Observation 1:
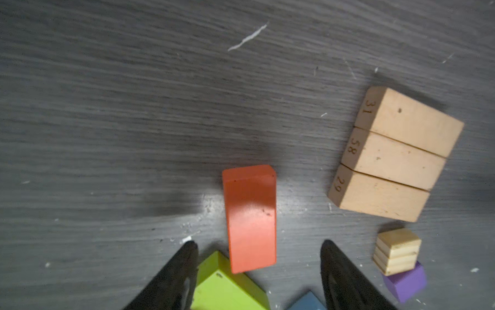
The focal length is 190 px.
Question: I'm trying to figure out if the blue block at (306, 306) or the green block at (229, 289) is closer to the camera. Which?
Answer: the green block

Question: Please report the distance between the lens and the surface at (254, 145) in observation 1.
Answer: 0.112 m

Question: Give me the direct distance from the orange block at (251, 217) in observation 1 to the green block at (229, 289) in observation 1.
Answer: 0.049 m

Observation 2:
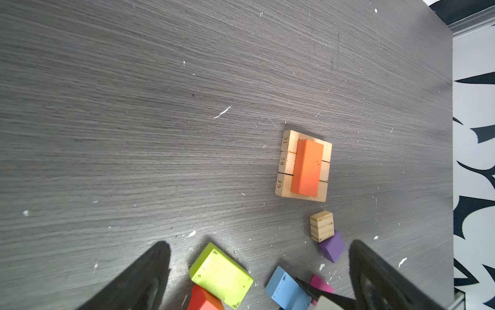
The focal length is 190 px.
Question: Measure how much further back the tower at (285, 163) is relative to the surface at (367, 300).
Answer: 0.139 m

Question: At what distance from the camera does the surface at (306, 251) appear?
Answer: 0.251 m

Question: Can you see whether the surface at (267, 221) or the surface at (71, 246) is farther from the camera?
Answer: the surface at (267, 221)

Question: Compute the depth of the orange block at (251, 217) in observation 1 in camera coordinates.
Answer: 0.108 m

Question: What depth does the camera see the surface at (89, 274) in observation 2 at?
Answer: 0.151 m

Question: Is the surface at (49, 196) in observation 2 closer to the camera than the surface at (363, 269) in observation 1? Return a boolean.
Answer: true

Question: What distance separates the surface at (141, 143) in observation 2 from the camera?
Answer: 0.165 m

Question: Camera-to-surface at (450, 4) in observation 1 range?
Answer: 0.109 m

